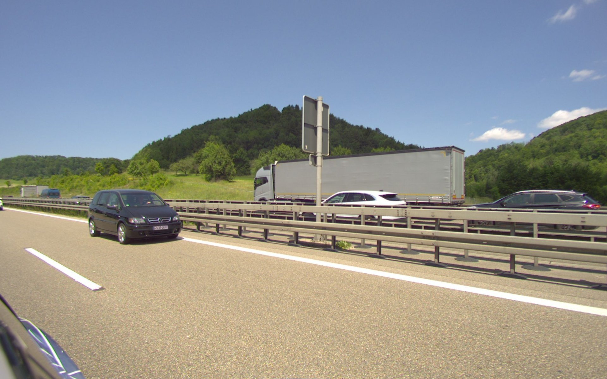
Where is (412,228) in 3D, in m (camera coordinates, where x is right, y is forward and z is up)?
(2.89, 8.04, -0.99)

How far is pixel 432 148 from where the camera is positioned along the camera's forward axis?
17.6 meters

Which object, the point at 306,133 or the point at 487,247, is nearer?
the point at 487,247

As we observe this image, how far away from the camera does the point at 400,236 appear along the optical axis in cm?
673

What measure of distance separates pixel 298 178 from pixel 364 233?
16.9m

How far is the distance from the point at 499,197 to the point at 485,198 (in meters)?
2.44

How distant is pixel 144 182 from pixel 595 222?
82.2 meters

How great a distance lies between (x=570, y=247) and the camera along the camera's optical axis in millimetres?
4963

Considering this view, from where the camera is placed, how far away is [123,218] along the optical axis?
957 cm

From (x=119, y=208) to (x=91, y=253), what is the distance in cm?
225

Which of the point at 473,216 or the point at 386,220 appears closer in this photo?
the point at 473,216

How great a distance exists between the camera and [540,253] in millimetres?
5169

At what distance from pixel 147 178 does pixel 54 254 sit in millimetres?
76699

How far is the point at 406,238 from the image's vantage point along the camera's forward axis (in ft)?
21.7

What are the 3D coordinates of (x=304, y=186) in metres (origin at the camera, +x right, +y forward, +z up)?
(0.43, 23.69, 0.16)

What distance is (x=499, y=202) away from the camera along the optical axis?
17373mm

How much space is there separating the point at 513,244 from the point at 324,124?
230 inches

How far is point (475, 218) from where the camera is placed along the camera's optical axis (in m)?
5.94

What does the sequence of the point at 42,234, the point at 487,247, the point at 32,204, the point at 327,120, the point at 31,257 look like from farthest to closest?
1. the point at 32,204
2. the point at 42,234
3. the point at 327,120
4. the point at 31,257
5. the point at 487,247

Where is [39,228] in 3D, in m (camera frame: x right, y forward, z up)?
(-11.59, 14.10, -1.75)

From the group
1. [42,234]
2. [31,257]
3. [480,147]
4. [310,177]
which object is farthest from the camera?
[310,177]

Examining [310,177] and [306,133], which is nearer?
[306,133]

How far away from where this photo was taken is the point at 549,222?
5.28 m
